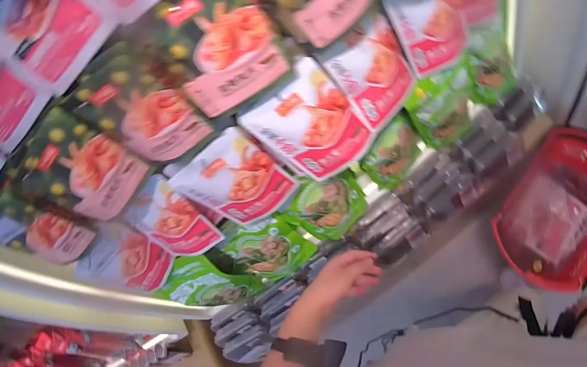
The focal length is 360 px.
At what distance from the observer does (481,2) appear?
677mm

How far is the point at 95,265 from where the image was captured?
73.2cm

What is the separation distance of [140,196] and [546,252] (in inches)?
49.87

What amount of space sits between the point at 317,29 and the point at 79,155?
0.440m

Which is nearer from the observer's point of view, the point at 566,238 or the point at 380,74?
the point at 380,74

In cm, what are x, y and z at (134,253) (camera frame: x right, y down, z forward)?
(-37.6, 17.4, 79.6)

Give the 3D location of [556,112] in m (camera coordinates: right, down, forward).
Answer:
(0.922, -0.219, 1.013)

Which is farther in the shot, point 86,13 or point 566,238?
point 566,238

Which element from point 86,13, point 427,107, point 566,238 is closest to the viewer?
point 86,13

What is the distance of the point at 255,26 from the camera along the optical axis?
19.20 inches

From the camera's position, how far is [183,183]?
0.667 m

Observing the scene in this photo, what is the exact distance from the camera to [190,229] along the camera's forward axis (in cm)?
80.4

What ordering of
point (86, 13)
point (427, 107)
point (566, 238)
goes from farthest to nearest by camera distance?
point (566, 238)
point (427, 107)
point (86, 13)

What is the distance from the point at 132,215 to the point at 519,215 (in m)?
1.135

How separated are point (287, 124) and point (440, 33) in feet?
1.209

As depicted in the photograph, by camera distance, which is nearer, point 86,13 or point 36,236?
point 86,13

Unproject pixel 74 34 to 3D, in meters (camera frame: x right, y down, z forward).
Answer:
(-0.315, -0.197, 0.416)

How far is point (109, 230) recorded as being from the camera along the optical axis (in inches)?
28.62

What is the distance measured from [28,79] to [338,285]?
56.7 centimetres

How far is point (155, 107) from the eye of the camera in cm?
50.5

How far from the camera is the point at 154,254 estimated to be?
85.0 cm

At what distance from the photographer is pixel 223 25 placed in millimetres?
472

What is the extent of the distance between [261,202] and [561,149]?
3.127 feet
